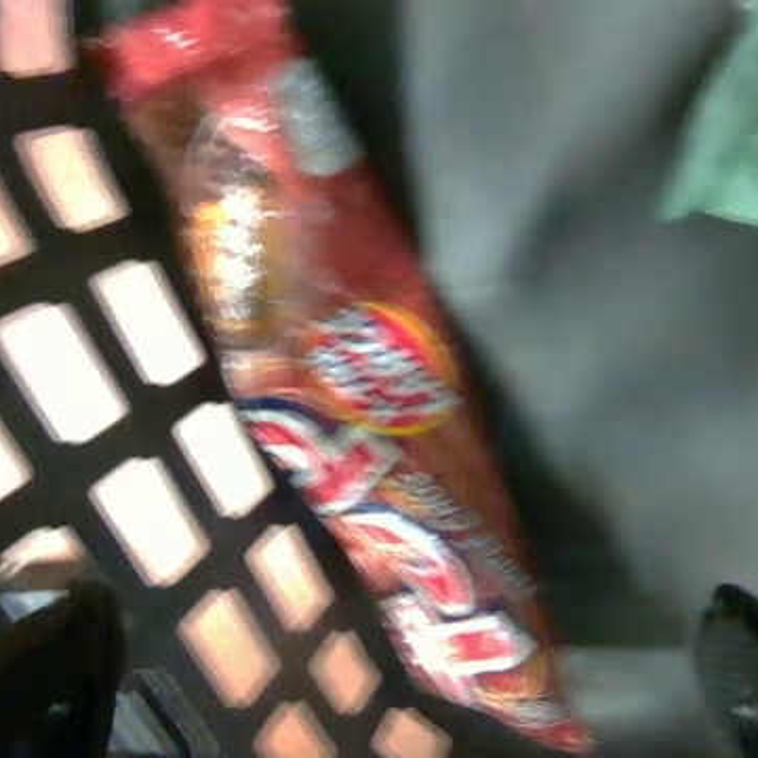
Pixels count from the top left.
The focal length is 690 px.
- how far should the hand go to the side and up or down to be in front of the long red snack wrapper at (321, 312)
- The horizontal and vertical correction to target the long red snack wrapper is 1.6 cm to the left and 2.4 cm up.
